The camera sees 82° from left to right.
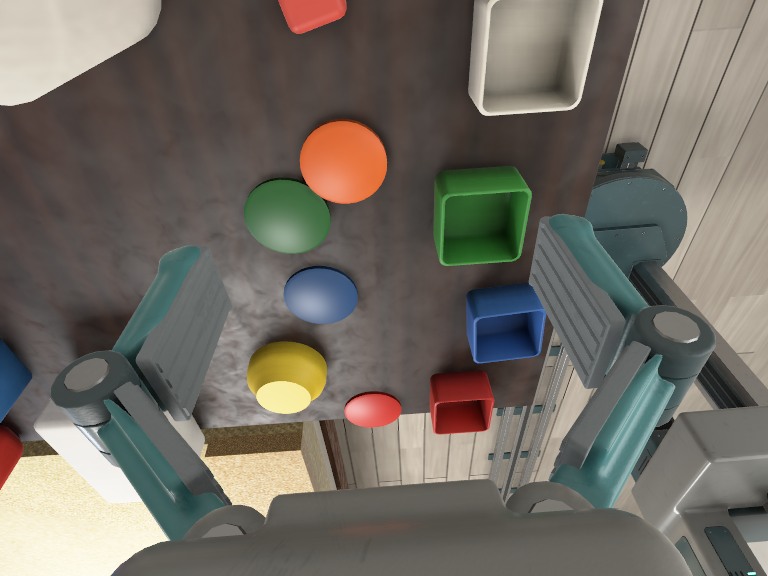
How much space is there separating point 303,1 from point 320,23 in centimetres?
1.9

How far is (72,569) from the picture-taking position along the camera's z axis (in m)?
1.81

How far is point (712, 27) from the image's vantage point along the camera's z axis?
1.17 metres

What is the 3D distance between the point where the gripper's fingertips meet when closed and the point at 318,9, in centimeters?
30.3

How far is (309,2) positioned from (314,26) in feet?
0.06

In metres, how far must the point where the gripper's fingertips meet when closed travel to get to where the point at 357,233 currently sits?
0.39

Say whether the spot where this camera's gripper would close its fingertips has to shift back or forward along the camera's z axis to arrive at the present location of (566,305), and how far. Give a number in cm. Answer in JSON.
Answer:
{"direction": "back", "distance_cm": 2.2}

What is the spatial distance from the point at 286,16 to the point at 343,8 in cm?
4.6

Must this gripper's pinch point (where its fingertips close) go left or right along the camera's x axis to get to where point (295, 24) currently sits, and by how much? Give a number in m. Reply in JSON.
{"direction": "left", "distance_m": 0.069}

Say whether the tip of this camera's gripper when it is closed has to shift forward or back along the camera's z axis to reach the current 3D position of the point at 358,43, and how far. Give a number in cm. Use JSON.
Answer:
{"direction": "forward", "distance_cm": 25.4}

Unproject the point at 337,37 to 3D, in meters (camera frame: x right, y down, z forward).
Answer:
(-0.041, -0.220, 0.386)

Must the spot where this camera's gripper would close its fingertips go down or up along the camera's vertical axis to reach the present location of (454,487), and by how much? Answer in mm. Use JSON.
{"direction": "down", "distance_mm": 36}

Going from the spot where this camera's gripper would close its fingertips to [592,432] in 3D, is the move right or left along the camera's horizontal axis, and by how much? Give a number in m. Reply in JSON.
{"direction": "right", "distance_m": 0.038}

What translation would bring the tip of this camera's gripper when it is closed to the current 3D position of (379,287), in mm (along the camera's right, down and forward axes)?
(-4, 7, 436)

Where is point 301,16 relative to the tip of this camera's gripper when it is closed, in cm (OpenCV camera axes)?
(-6.3, -20.8, 21.3)

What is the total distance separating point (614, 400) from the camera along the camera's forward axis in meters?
0.08

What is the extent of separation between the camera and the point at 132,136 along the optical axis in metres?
0.43

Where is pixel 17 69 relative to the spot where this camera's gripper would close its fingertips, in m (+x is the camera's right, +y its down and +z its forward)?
(-0.192, -0.108, 0.097)

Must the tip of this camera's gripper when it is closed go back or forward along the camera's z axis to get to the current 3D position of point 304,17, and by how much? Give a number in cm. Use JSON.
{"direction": "forward", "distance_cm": 21.4}

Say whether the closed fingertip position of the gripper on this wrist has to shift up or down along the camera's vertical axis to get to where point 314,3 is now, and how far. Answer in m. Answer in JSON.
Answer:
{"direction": "up", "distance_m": 0.215}
